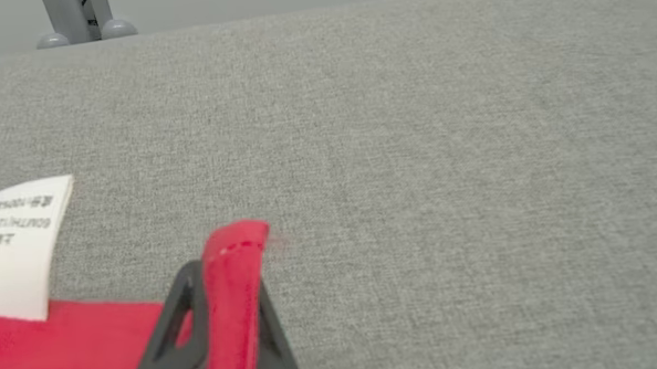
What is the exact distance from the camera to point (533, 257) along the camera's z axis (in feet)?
0.597

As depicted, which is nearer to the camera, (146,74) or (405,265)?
(405,265)

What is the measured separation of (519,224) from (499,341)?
0.151 feet

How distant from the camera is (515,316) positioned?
166 mm

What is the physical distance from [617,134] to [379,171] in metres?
0.091

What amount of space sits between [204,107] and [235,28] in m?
0.083

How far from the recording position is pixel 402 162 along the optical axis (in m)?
0.211

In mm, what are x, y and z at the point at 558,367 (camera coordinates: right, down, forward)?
(59, 48, 155)

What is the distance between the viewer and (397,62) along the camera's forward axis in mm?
269

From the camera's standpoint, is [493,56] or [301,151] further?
[493,56]

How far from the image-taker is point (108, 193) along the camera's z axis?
0.633ft

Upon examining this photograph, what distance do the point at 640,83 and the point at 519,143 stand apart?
0.072 metres

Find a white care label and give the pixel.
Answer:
[8,249]

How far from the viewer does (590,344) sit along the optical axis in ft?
0.529

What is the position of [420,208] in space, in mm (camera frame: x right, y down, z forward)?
(30, 8, 195)

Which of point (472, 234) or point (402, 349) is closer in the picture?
point (402, 349)

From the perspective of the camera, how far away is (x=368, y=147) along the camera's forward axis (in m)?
0.218

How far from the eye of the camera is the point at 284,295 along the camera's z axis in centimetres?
16.4
